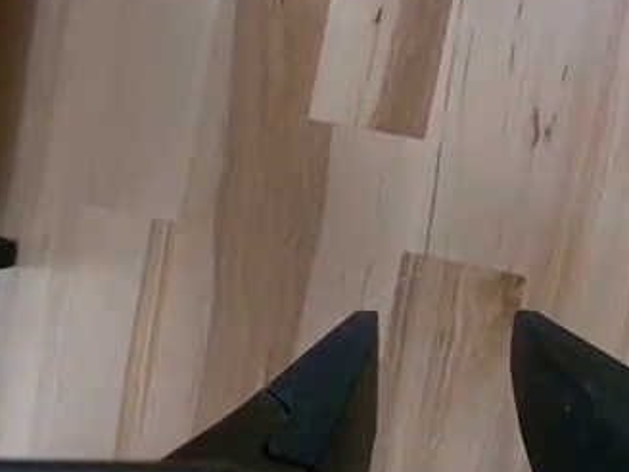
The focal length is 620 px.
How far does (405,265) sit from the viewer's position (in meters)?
0.219

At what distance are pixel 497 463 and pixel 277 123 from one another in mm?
145

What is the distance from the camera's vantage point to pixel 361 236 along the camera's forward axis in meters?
0.224

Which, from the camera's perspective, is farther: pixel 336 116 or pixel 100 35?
pixel 100 35

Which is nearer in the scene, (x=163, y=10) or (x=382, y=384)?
(x=382, y=384)

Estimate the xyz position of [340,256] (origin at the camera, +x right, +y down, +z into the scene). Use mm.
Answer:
(10, 7, 227)

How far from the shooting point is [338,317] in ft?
0.745

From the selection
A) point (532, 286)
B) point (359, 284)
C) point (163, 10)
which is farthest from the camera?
point (163, 10)

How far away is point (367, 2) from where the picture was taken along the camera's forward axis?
8.75 inches

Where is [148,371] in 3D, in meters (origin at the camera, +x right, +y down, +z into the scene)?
(-0.064, 0.053, 0.253)

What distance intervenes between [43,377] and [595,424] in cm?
24.8

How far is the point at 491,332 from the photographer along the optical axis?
0.209m

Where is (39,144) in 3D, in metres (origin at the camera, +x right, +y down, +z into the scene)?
(-0.111, -0.037, 0.268)

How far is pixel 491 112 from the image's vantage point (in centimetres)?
20.8

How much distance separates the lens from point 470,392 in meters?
0.212

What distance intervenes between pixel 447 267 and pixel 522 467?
0.073 m

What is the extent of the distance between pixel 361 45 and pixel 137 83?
0.091m

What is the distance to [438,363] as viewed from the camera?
0.215 meters

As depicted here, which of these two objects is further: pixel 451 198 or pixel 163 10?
pixel 163 10

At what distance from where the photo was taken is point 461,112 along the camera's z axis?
0.212 m

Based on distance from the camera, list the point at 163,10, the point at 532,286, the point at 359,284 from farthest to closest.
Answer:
1. the point at 163,10
2. the point at 359,284
3. the point at 532,286

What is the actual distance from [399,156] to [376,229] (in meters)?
0.027

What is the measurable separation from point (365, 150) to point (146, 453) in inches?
5.74
